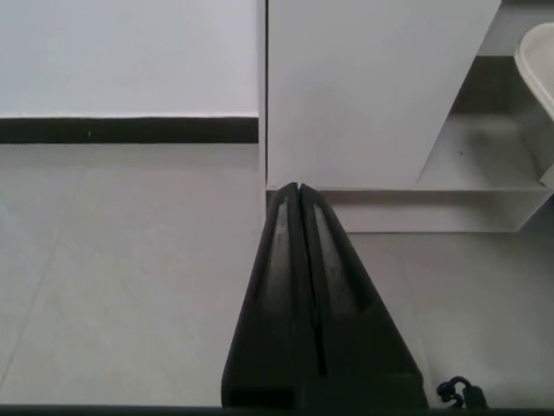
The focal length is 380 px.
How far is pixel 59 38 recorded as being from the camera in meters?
0.731

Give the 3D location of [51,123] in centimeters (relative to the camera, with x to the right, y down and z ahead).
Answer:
(-53.2, -20.0, 86.7)

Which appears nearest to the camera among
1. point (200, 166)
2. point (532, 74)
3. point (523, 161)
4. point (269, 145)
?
point (532, 74)

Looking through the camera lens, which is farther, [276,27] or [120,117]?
[120,117]

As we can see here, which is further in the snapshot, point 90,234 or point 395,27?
point 90,234

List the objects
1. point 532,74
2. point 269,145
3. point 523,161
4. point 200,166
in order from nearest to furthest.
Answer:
point 532,74
point 269,145
point 523,161
point 200,166

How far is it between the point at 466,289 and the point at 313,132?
0.453m

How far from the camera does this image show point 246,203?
2.763 ft

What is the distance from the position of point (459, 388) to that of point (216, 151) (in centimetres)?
69.9

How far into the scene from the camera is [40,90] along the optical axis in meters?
0.813

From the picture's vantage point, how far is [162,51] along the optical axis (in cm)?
76.2

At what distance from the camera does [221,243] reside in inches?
30.81

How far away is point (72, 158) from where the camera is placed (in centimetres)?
89.1

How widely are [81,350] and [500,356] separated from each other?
29.14 inches

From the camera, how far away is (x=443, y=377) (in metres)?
0.643

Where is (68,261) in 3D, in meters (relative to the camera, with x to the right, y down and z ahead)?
(-0.420, 0.108, 0.740)

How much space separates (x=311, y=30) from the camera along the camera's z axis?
45.4 cm

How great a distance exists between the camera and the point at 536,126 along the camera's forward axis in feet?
2.365

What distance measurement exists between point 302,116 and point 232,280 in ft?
1.161

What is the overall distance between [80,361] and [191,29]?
0.643 meters

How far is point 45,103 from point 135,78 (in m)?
0.228

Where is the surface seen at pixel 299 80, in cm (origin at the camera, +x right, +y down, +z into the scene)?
(2.9, -17.0, 50.6)

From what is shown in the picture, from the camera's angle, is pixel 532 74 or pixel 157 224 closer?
pixel 532 74
